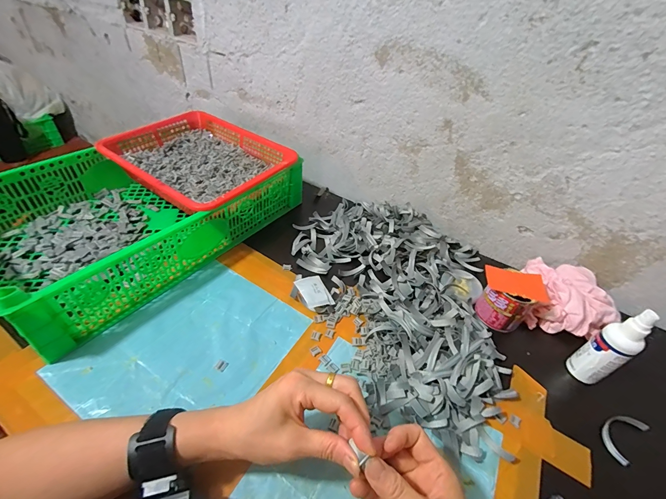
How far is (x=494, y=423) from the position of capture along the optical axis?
375 millimetres

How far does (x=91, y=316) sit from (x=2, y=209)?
26.5 cm

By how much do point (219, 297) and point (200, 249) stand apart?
0.289 feet

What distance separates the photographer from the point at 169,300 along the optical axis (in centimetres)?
45.0

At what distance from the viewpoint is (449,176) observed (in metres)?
0.563

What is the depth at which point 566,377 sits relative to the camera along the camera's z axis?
1.483 feet

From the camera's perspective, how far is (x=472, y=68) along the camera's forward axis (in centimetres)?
46.0

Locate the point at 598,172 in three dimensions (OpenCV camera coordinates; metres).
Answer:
(0.376, -0.109, 0.450)

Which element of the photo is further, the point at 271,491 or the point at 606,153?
the point at 606,153

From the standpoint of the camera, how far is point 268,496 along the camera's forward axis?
301 millimetres

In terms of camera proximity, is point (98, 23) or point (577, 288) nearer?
point (577, 288)

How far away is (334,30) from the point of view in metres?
0.530

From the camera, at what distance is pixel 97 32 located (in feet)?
2.793

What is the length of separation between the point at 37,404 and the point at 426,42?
26.37 inches

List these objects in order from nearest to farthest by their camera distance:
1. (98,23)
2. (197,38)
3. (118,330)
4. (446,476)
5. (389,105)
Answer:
(446,476) → (118,330) → (389,105) → (197,38) → (98,23)

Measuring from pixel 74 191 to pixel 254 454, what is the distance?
1.827 feet

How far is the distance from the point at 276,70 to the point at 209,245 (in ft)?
1.249

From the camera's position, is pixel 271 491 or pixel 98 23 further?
pixel 98 23

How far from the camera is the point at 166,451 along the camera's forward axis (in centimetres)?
26.1

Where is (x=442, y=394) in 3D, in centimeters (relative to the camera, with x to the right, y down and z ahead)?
(13.0, 17.2, 37.6)

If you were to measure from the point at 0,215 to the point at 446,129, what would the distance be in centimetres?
71.2

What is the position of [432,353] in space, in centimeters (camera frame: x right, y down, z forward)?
(12.7, 13.3, 40.7)

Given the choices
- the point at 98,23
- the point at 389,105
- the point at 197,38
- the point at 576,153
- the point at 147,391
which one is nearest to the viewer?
the point at 147,391
